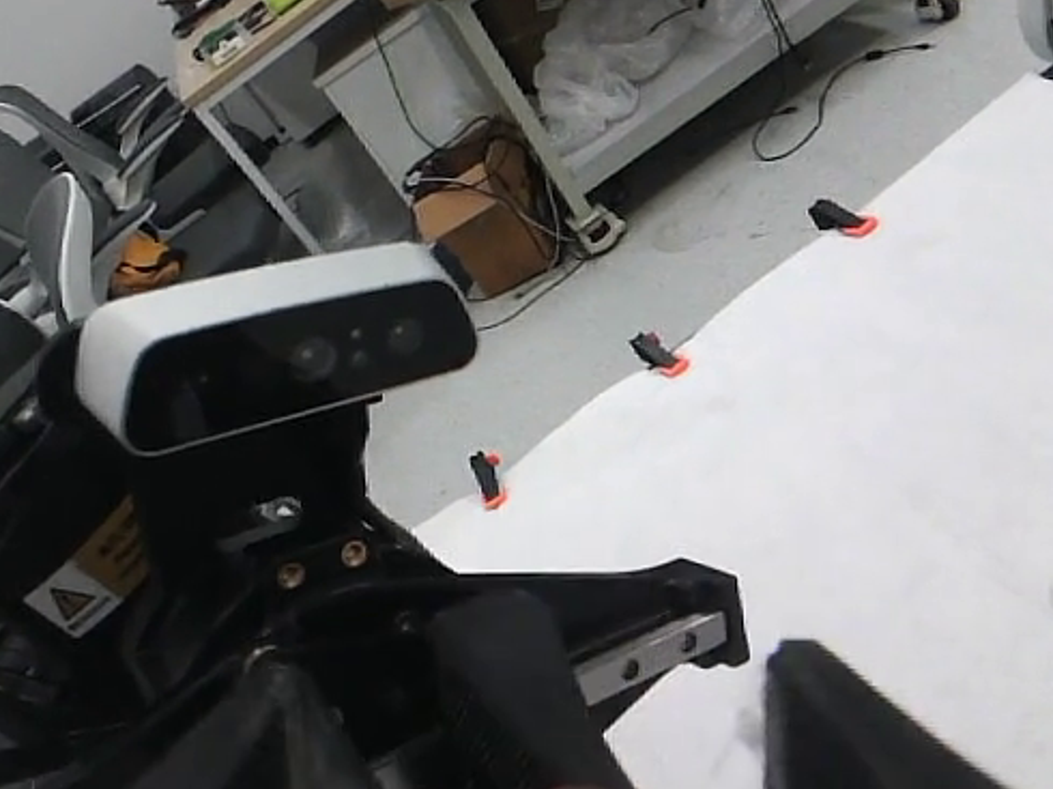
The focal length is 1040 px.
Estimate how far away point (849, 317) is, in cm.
64.7
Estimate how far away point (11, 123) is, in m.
3.405
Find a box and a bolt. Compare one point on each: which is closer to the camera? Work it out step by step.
Box: at (499, 248), depth ≈ 235.5 cm
Bolt: at (289, 575), depth ≈ 22.6 cm
Depths: 22.6 < 235.5
Answer: bolt
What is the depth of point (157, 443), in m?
0.205
